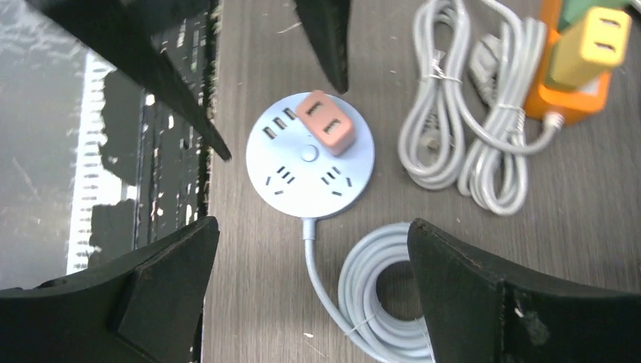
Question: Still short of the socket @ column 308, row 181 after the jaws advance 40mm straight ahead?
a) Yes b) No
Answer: a

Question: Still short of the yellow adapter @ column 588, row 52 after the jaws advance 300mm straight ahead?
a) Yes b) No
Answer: b

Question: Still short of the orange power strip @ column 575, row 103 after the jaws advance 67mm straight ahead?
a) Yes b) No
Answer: a

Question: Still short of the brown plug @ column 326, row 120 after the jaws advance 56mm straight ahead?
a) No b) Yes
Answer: b

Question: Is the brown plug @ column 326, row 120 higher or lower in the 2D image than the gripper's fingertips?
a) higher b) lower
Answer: a

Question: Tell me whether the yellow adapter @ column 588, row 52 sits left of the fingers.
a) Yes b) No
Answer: b

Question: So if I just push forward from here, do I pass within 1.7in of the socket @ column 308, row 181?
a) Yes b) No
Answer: b

